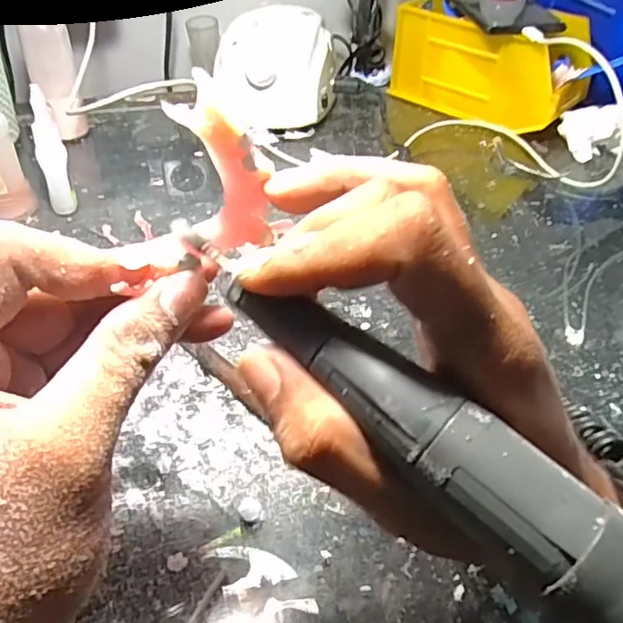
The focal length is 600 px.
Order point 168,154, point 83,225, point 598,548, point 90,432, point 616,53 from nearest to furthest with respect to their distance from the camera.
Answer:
point 598,548 → point 90,432 → point 83,225 → point 168,154 → point 616,53

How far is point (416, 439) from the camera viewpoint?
0.472 feet

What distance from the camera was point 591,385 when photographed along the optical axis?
0.331 meters

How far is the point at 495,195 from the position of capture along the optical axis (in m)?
0.483

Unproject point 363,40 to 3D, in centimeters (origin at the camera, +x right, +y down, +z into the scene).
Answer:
(5.2, -27.0, 59.3)

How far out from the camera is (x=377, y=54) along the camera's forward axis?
63.1cm

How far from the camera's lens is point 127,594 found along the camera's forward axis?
0.778 ft

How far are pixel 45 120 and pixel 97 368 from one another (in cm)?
31.2

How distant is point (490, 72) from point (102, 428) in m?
0.512

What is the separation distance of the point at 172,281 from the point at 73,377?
4.1 centimetres

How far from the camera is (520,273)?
407 mm

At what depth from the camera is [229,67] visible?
527mm

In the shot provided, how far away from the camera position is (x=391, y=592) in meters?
0.242

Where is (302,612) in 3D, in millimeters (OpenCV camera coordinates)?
(-4, 119, 237)

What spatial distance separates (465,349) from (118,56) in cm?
59.4

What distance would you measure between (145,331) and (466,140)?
45.9 cm

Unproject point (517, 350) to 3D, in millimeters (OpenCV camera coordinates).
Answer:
(52, 10, 151)

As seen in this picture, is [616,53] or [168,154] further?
[616,53]

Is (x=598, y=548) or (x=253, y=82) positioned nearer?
(x=598, y=548)

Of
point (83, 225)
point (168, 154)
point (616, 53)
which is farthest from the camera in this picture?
point (616, 53)

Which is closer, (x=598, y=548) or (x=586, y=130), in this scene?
(x=598, y=548)

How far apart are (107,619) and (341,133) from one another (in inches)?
17.59

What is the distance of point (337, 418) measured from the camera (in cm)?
15.4
